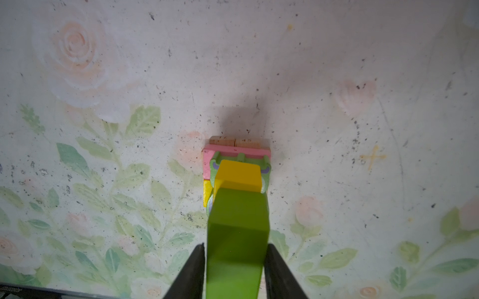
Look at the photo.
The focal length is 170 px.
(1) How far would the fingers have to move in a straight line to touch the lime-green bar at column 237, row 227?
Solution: 2.7 centimetres.
